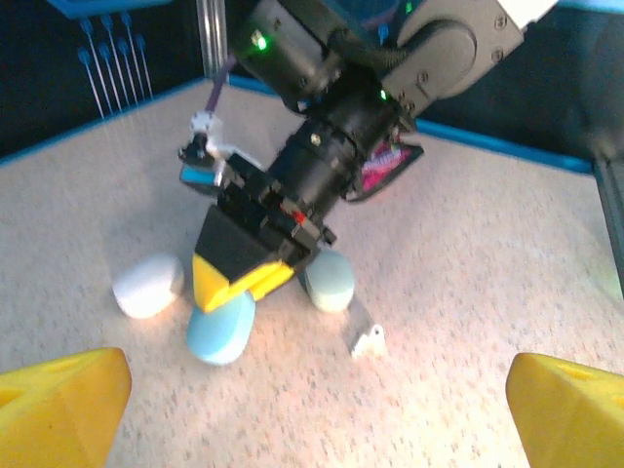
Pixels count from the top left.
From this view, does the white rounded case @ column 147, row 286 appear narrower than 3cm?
Nope.
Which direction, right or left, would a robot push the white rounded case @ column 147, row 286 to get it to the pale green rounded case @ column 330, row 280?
Right.
